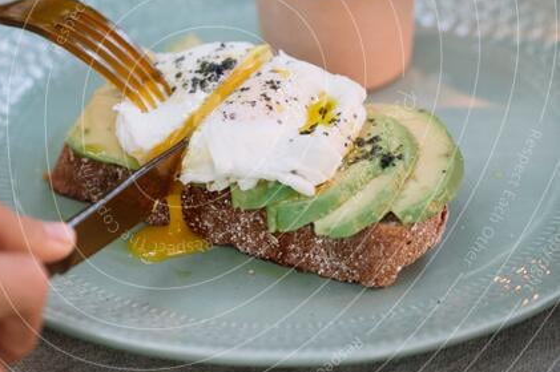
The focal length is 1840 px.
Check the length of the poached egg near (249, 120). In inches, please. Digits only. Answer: 3.3
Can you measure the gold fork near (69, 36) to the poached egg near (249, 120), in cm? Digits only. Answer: 9.1
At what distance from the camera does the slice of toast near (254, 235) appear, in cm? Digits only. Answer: 63.0
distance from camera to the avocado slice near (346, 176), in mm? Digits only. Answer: 619
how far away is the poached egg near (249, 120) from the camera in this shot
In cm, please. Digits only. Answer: 62.6
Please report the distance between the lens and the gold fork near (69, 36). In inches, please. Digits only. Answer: 26.8
